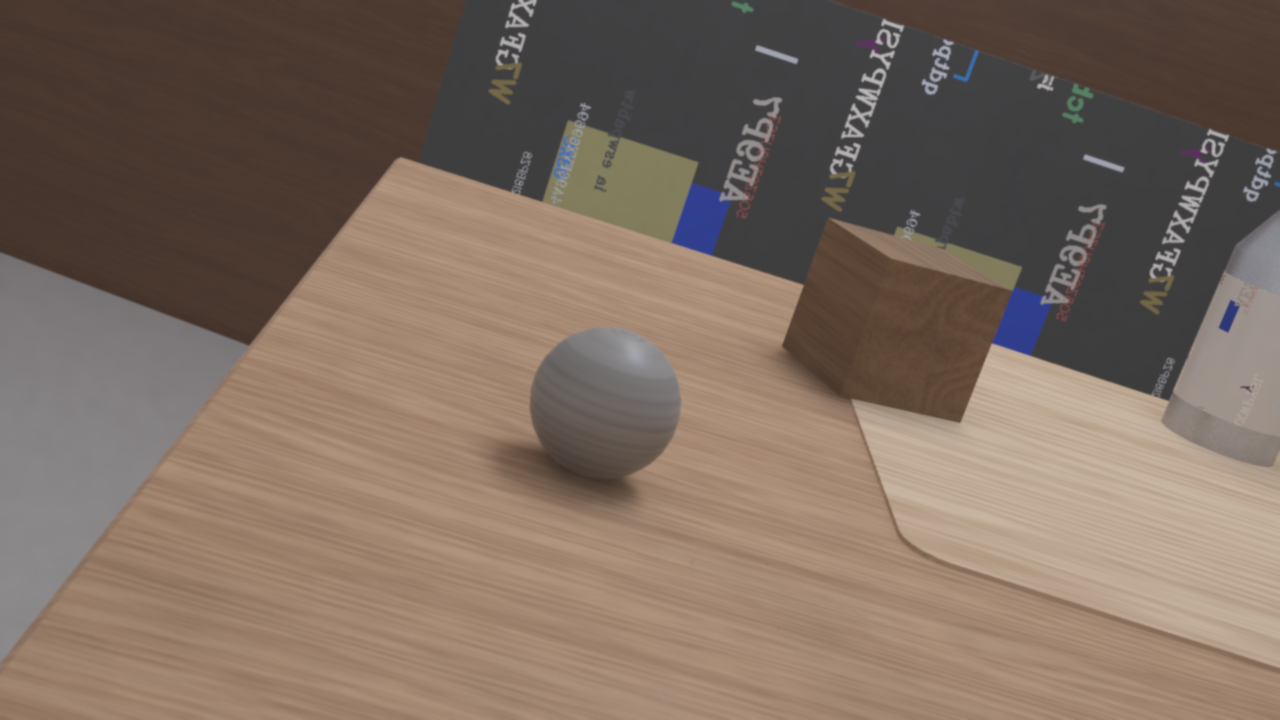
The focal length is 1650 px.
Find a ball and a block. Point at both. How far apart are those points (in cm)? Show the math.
Ball: at (605, 402), depth ≈ 41.3 cm
Block: at (895, 321), depth ≈ 60.0 cm
Offset across the image ≈ 10.5 cm
Depth offset = 60.0 - 41.3 = 18.7 cm
Total distance = √(offset across the image² + depth offset²) = √(10.5² + 18.7²) = 21.4 cm
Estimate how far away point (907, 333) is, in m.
0.603
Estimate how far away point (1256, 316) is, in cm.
71.6
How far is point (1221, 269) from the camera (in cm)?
117.7
